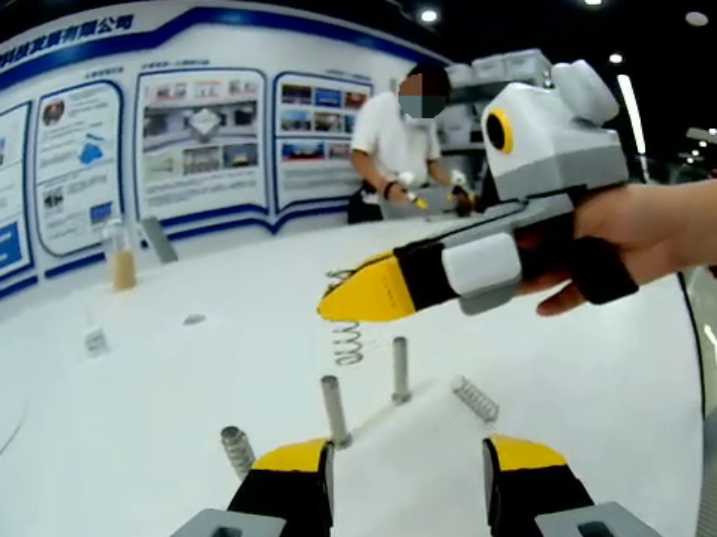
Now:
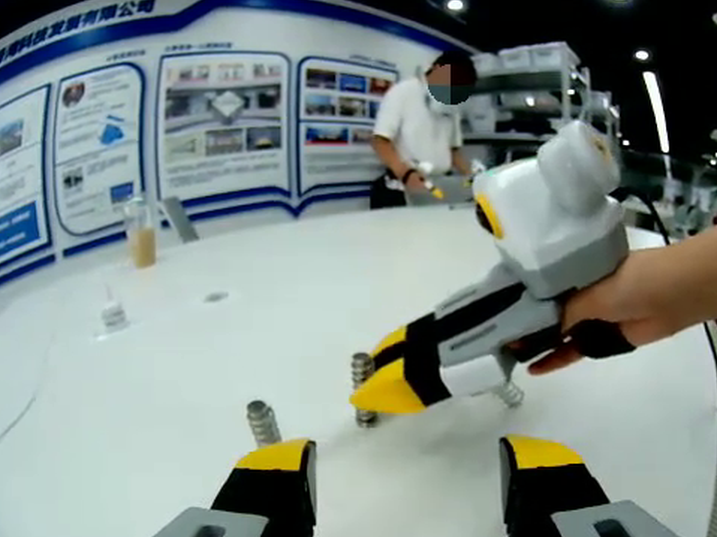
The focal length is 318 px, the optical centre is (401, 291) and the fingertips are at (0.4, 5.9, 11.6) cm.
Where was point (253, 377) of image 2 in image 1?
[231, 402]
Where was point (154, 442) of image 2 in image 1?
[137, 468]
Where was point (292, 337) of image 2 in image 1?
[267, 360]
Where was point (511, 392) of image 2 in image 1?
[486, 407]
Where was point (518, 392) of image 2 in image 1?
[493, 407]
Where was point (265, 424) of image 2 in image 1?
[239, 448]
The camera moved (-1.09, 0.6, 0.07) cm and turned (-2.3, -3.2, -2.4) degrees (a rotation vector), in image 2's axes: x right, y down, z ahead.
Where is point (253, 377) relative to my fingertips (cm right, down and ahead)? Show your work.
Same point in image 1: (231, 402)
Lens distortion: too large to triangulate
Estimated depth ≈ 26.2 cm
Right of the camera ≈ -13.6 cm
Down from the camera ≈ 7.9 cm
Offset = (right, down, depth) − fingertips = (-13.6, 7.9, 26.2) − (0.4, 5.9, 11.6) = (-14.0, 2.0, 14.6) cm
If I closed now, would that point be between the fingertips? no
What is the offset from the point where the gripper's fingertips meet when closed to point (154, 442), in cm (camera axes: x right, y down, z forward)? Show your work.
Same point in image 1: (137, 468)
Lens distortion: too large to triangulate
Estimated depth ≈ 16.9 cm
Right of the camera ≈ -19.0 cm
Down from the camera ≈ 11.6 cm
Offset = (right, down, depth) − fingertips = (-19.0, 11.6, 16.9) − (0.4, 5.9, 11.6) = (-19.4, 5.7, 5.3) cm
If I closed now, would that point be between the fingertips? no
